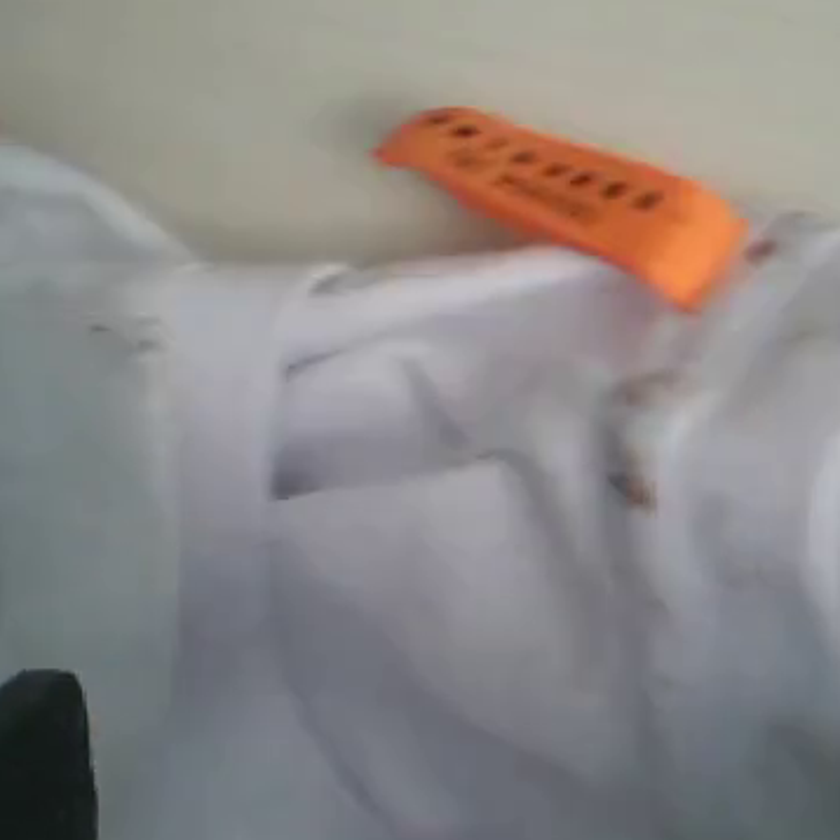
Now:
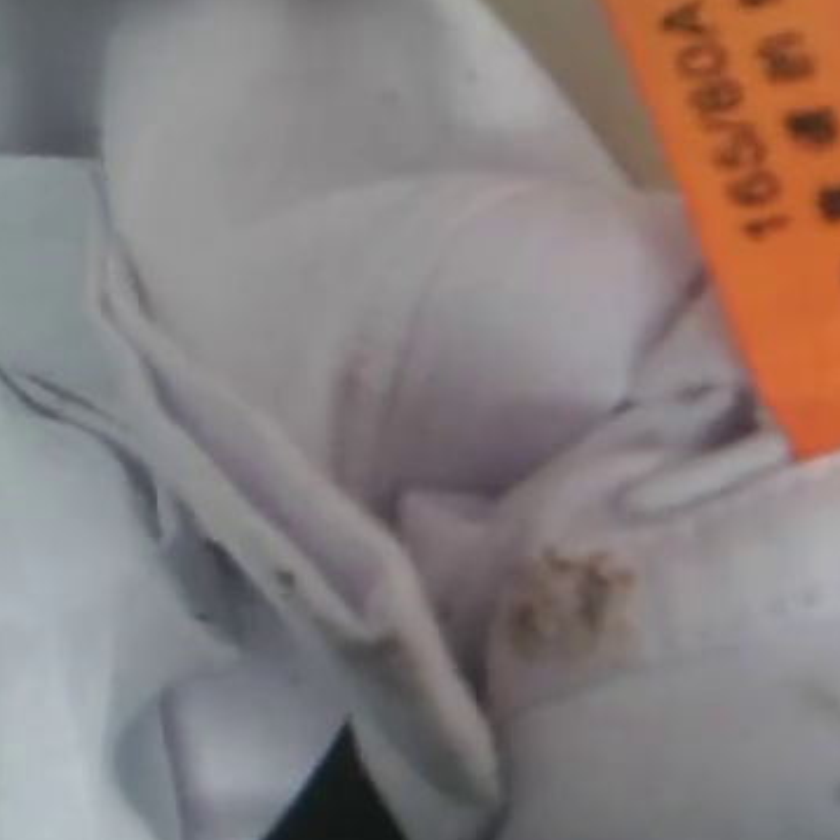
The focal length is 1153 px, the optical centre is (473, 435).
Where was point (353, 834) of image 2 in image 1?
on the gripper
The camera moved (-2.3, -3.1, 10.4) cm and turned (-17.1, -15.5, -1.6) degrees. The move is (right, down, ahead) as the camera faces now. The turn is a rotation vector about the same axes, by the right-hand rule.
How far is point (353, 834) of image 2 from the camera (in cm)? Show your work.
Same point in image 1: it moves with the camera, so can't triangulate
Estimated depth ≈ 8.4 cm
